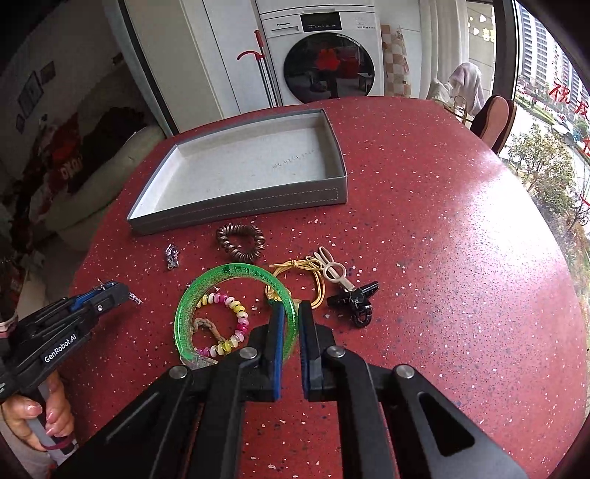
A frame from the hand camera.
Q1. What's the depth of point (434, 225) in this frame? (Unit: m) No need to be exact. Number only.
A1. 0.20

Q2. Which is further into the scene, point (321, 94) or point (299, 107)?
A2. point (321, 94)

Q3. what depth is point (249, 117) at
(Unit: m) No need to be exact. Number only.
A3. 0.45

